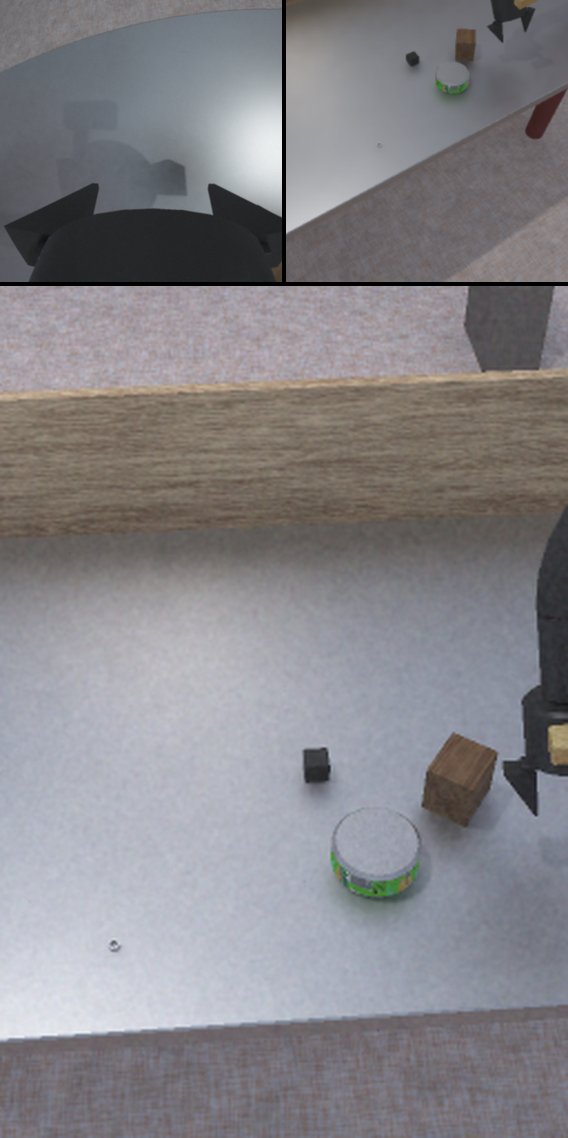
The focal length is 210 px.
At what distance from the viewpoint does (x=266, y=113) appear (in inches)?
6.66

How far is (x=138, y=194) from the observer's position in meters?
0.200

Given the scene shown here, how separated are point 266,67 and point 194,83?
0.236 ft

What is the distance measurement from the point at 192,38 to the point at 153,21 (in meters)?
0.044

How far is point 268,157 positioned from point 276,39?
0.116m

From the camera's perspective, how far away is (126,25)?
93.2 centimetres

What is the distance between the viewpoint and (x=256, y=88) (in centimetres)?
17.0

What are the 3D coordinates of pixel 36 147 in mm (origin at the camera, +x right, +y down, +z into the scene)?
(-121, 7, 228)

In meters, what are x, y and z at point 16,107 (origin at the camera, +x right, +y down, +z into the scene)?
(-0.157, -0.042, 0.236)

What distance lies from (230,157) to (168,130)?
61mm

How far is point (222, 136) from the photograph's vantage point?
180 mm

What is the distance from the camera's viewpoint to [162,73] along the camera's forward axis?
19.1cm

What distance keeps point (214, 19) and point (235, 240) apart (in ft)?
0.661

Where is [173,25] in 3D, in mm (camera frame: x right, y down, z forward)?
(31, -113, 187)

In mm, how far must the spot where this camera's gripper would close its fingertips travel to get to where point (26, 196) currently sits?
196

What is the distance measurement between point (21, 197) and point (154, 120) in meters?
0.194

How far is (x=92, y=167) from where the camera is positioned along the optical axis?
21.1 cm

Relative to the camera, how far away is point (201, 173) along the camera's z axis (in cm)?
18.5

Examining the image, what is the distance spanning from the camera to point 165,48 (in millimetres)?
189
